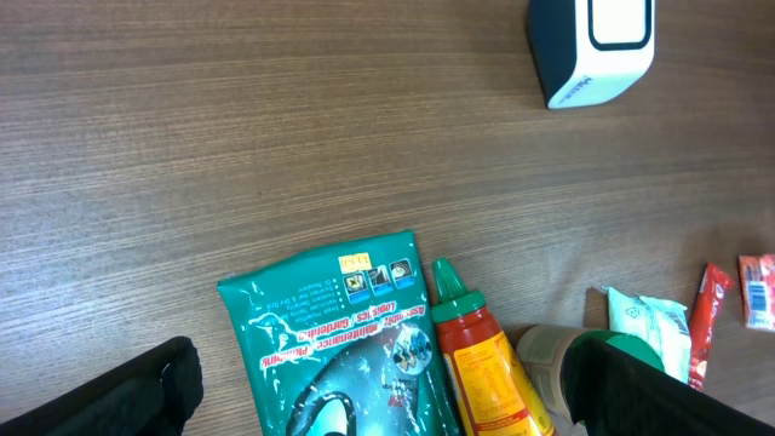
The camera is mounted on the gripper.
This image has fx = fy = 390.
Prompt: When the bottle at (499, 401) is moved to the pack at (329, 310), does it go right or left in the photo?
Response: left

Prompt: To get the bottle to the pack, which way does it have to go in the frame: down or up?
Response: up

